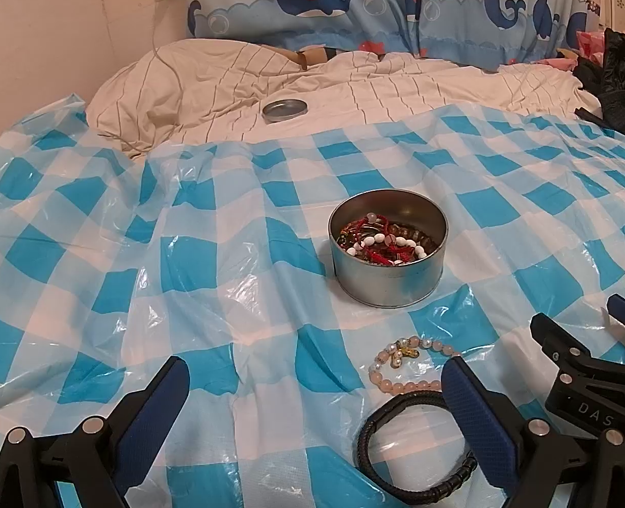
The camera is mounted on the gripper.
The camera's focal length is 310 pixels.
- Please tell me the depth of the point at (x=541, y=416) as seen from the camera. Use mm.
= 143
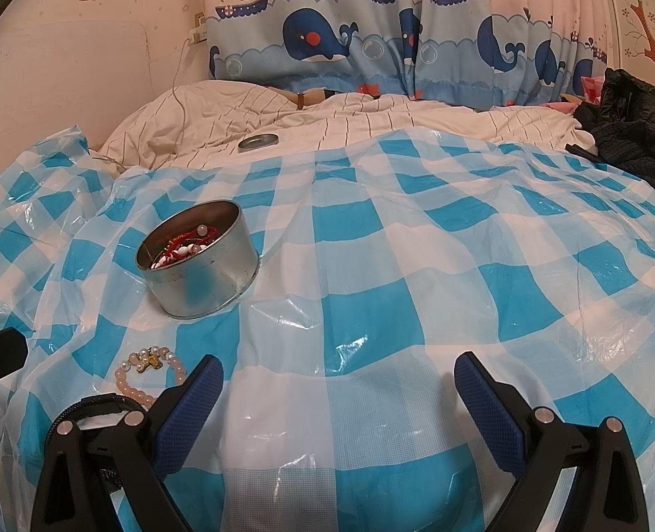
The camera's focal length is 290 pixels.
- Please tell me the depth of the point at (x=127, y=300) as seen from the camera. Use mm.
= 205
